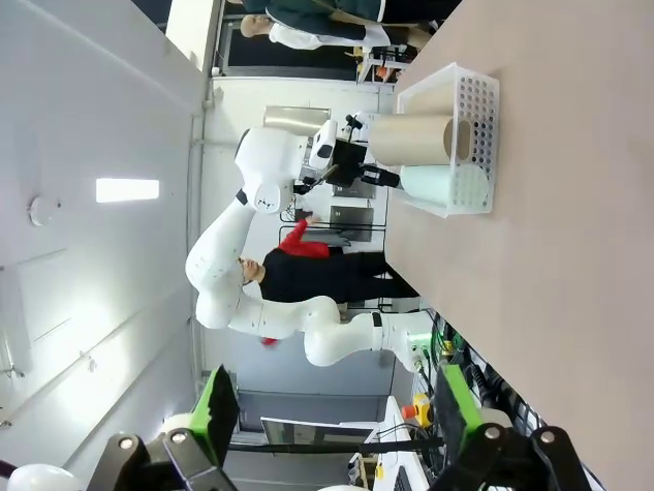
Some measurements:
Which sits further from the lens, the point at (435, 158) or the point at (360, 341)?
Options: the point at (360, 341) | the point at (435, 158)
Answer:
the point at (360, 341)
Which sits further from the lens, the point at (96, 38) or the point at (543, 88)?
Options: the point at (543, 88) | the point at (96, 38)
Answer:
the point at (96, 38)
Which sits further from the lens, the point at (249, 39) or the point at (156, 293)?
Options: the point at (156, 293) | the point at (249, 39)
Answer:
the point at (249, 39)
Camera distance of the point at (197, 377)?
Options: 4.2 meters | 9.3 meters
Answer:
4.2 meters
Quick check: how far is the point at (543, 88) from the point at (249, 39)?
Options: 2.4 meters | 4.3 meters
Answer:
4.3 meters
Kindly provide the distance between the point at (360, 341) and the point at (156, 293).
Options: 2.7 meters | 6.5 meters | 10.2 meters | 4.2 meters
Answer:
2.7 meters
